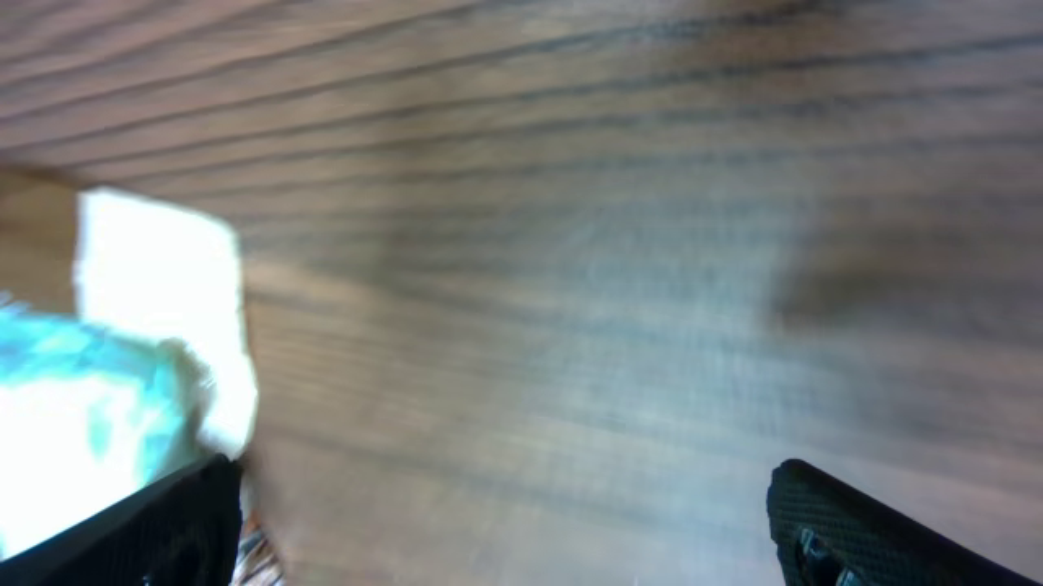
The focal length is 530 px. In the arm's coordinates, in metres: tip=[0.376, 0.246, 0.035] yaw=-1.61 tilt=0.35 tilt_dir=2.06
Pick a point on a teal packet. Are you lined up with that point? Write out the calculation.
Teal packet: at (82, 409)
Going straight down, the gripper lands at: (566, 348)
Gap right in the picture ≈ -0.136 m
Gap up in the picture ≈ -0.034 m
Picture right, in the arm's axes = (cos(yaw), sin(yaw)) = (cos(-1.61), sin(-1.61)) = (-0.039, -0.999)
Picture up, in the arm's axes = (-sin(yaw), cos(yaw)) = (0.999, -0.039)
Move = gap right × picture right + gap up × picture up = -0.136 × (-0.039, -0.999) + (-0.034) × (0.999, -0.039) = (-0.029, 0.137) m
Target = tip + move = (0.376, 0.246) + (-0.029, 0.137) = (0.347, 0.383) m
Length of the move = √((-0.029)² + 0.137²) = 0.140 m
Lined up (within 0.02 m)? 0.140 ≥ 0.02, so no
